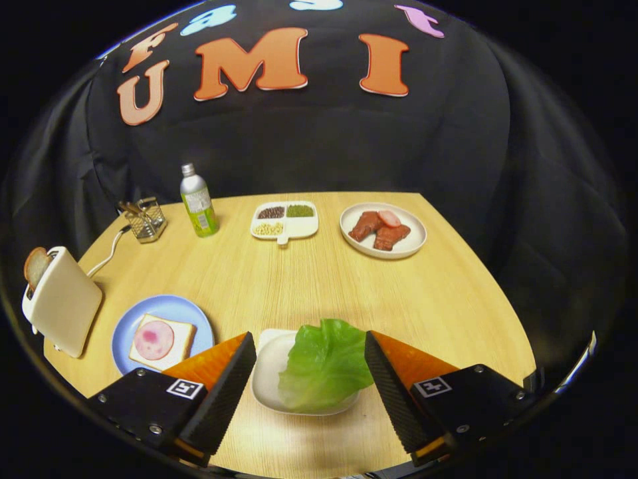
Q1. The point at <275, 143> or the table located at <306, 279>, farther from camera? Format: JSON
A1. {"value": "point at <275, 143>"}

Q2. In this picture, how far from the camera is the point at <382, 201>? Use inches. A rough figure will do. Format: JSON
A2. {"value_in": 24}

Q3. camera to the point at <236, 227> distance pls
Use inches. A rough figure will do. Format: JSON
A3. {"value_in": 20}

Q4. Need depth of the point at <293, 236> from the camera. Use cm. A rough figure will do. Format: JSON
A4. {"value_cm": 46}

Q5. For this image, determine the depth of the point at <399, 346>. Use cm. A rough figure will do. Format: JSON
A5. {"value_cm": 11}

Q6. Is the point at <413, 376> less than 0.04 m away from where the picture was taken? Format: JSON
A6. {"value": false}

